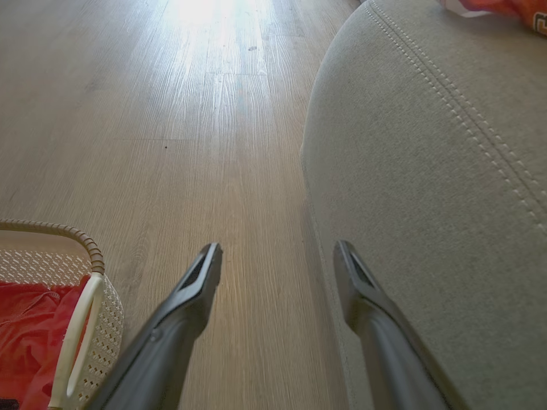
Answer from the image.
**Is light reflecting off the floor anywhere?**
Yes, there is a bright glare on the floor near the top of the photo.

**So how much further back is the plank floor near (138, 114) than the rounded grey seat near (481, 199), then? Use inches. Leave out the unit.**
20.6

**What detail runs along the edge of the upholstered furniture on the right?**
A seam with lines of stitching

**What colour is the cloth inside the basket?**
The cloth in the basket is red.

